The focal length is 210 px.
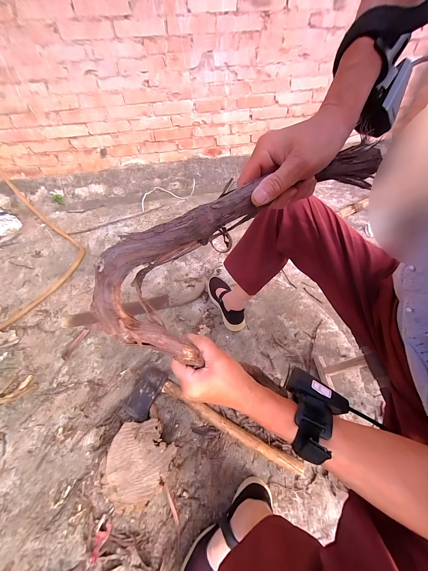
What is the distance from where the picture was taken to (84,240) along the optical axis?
1.135 meters

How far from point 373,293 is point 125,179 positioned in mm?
1472

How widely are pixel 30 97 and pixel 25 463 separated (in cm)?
154.5

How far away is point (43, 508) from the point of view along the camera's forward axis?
1.647ft

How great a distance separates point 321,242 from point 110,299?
0.454 meters

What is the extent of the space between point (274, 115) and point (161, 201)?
0.911 m

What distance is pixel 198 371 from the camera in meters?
0.243

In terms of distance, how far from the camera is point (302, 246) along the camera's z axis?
1.624 feet

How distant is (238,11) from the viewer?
3.335 feet

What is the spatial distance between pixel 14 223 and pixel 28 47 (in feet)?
2.691

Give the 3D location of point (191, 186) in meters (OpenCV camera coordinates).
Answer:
(-0.154, -0.659, 1.411)

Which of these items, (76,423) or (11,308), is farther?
(11,308)

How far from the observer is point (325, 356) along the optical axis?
27.75 inches

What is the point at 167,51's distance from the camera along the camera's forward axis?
1013 millimetres

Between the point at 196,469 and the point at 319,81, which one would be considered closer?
the point at 196,469

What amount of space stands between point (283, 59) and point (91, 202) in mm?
1393

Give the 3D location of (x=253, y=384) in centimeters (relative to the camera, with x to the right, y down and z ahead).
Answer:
(4.6, 11.7, 24.9)

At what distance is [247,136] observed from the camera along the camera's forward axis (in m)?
1.373

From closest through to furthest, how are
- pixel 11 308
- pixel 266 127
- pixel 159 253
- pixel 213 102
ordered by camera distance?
pixel 159 253
pixel 11 308
pixel 213 102
pixel 266 127

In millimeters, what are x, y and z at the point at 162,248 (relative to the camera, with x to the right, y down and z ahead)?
(-49, -35, 200)

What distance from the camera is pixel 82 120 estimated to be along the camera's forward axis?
1147 mm

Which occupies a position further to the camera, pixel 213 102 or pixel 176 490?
pixel 213 102

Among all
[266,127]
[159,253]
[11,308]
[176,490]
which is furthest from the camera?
[266,127]
